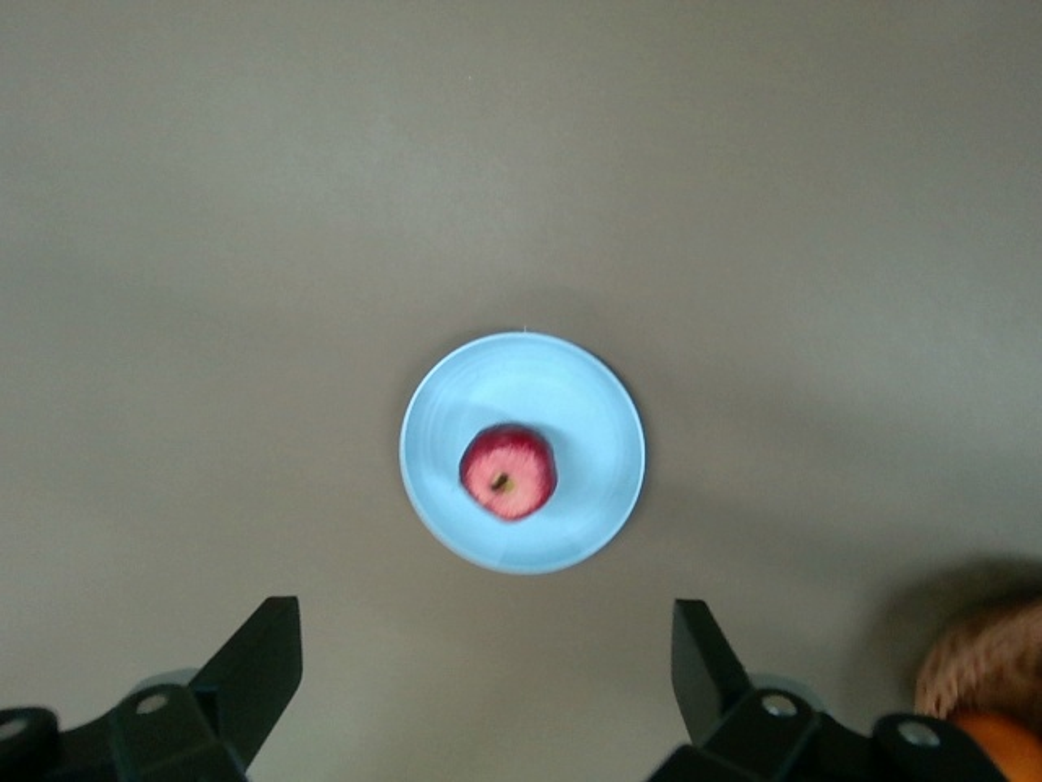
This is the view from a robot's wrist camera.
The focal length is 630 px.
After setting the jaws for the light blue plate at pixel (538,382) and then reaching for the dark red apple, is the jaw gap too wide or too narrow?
Too wide.
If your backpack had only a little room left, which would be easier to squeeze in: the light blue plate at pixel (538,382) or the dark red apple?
The dark red apple.
